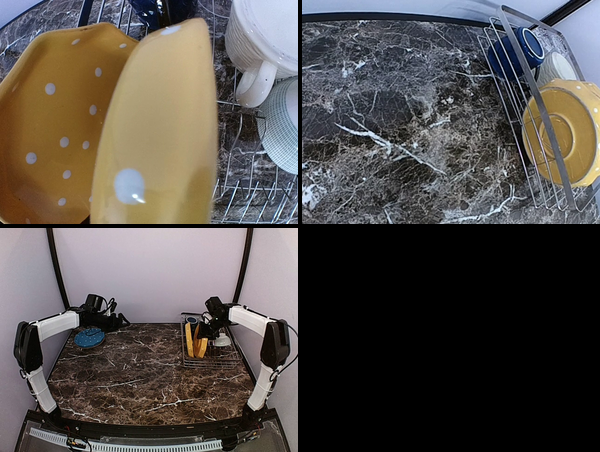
Is the camera closer to the rack located at 558,154 than to the marble table located at 362,136?
=> no
Is the camera closer to the navy mug located at 504,59 than to the point at 386,22?
=> no
Is the camera closer to the point at 460,133 than to the point at 312,33?
=> no
Is the camera closer to the point at 444,102 than to the point at 323,193?
=> no
Is the camera closer to the point at 391,167 than to the point at 444,7?
=> yes
Please compute the straight-line distance between the marble table located at 362,136 and the rack located at 558,154. I need it in centimeters.
=> 28.8
